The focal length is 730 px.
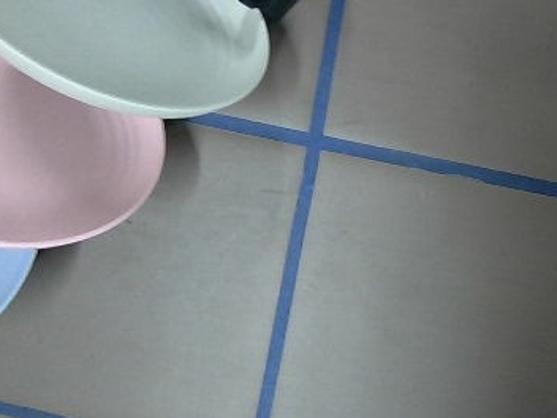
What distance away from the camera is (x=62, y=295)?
54.8 centimetres

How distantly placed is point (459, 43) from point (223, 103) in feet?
0.591

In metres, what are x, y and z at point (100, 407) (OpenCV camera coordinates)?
(-0.128, 0.144, 0.552)

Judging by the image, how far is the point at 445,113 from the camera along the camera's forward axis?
1.611 feet

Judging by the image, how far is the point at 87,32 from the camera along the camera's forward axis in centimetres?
41.8

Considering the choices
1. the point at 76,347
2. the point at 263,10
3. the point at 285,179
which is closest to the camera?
the point at 263,10

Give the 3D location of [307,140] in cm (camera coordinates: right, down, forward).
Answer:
(2.0, -4.8, 50.8)

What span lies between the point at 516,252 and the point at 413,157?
0.317 feet

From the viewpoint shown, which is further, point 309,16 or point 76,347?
point 76,347

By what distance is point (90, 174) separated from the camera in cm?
46.7

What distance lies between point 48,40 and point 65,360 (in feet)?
0.838

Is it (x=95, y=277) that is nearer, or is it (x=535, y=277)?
(x=535, y=277)

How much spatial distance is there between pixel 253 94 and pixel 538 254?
225 mm

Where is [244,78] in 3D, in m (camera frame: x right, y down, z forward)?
(-0.020, -0.078, 0.442)

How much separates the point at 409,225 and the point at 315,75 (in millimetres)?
122

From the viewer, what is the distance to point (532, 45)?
1.565 ft

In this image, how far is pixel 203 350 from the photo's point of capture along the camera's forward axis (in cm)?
53.5

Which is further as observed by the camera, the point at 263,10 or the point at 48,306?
the point at 48,306

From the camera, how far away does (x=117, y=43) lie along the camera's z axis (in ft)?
1.396

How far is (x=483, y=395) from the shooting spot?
0.507 meters

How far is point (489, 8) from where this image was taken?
479 millimetres

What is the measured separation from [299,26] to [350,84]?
5.3cm

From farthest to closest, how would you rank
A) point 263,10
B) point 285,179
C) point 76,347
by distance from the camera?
point 76,347, point 285,179, point 263,10
